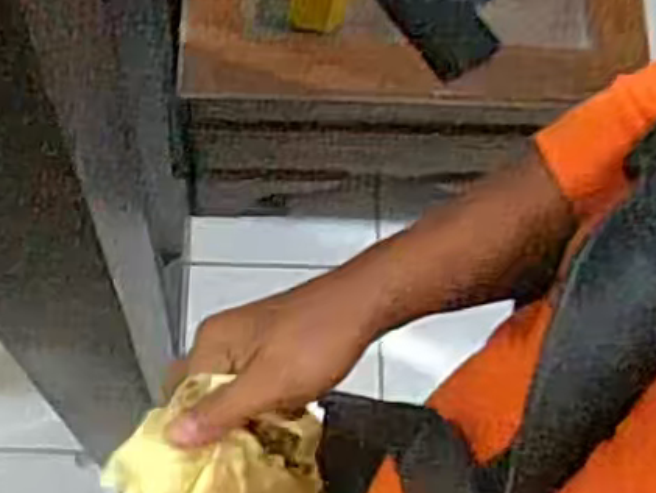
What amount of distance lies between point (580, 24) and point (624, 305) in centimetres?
116.9

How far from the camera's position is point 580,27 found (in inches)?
54.88

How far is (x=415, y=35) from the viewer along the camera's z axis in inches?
50.34

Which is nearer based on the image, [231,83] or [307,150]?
[231,83]

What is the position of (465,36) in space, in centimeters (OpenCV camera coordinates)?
(16.8, -26.1, 128.6)

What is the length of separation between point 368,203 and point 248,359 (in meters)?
1.063

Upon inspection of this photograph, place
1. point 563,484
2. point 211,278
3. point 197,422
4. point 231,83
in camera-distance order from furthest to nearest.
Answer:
point 211,278, point 231,83, point 197,422, point 563,484

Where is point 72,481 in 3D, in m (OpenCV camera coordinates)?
(-0.377, 0.348, 1.442)

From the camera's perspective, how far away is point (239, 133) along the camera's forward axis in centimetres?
134.4

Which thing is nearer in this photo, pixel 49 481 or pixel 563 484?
pixel 563 484

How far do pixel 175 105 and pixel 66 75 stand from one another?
0.195 m

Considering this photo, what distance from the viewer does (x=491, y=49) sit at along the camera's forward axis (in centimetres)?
128.2

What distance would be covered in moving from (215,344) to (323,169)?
95.8cm

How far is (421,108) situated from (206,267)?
442mm

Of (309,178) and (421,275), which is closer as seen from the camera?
(421,275)

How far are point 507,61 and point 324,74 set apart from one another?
8.95 inches

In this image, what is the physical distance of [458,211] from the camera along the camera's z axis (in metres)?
0.548

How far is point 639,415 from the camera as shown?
293 millimetres

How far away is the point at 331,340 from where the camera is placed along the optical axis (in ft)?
1.720

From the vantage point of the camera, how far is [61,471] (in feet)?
4.741

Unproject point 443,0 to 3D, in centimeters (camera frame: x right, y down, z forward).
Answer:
(14.2, -30.8, 129.5)

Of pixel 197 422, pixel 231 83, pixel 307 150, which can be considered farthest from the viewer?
pixel 307 150

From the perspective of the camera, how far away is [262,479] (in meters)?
0.551
